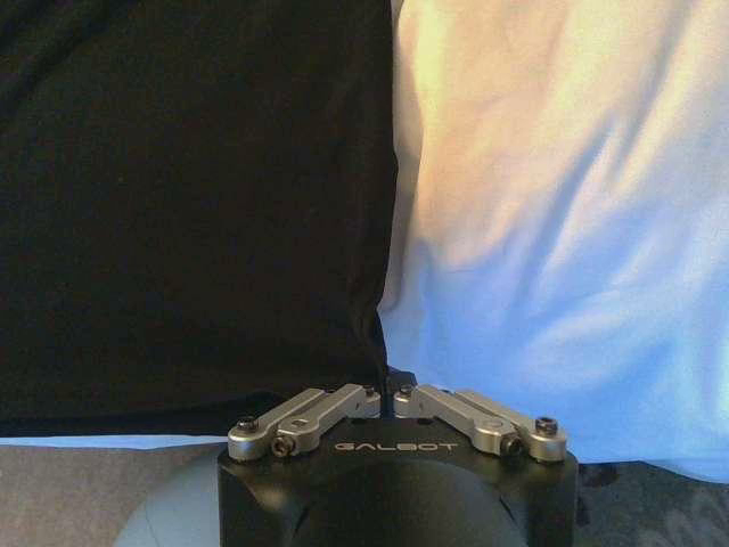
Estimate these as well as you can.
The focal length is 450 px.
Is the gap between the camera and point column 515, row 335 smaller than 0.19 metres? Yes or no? no
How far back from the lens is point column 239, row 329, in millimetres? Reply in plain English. From the lens, point column 239, row 329 is about 254 millimetres away.
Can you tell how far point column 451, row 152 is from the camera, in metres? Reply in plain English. The depth of point column 451, row 152 is 0.250 metres.
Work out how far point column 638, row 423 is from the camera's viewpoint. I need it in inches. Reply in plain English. The camera sees point column 638, row 423 at a depth of 10.7 inches.
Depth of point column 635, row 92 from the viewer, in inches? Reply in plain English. From where the picture was taken, point column 635, row 92 is about 9.2 inches away.
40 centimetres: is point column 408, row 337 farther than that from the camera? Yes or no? no
